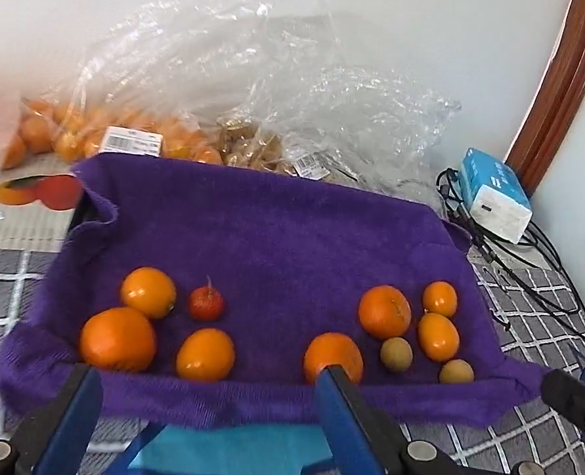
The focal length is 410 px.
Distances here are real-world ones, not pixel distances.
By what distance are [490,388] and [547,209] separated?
51.1 centimetres

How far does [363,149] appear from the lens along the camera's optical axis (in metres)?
0.47

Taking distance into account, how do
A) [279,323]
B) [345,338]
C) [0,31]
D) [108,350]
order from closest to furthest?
[108,350], [345,338], [279,323], [0,31]

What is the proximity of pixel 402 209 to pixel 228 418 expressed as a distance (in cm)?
27.4

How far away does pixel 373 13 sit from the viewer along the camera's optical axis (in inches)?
17.27

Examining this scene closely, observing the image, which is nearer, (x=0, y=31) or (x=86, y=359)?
(x=86, y=359)

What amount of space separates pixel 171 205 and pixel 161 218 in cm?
1.6

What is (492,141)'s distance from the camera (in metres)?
0.63

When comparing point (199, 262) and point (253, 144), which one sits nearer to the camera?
point (199, 262)

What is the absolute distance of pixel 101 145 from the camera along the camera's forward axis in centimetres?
34.3

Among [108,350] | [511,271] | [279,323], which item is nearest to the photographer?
[108,350]

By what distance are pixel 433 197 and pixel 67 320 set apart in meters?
0.44

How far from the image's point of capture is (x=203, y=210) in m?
0.34

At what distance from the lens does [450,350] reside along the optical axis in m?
0.28

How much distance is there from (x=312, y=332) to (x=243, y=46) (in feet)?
0.97

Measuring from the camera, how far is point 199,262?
11.57 inches

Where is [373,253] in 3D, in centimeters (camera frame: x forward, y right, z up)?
(37.3, 7.6, -1.4)

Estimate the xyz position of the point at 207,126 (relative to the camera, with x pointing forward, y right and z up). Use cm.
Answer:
(39.6, -8.3, 11.5)

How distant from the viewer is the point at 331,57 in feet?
1.41

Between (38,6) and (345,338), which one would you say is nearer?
(345,338)

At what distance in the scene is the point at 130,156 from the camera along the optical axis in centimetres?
31.5

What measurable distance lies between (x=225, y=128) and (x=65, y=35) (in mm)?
207

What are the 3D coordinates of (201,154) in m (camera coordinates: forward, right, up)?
(0.375, -0.085, 0.080)
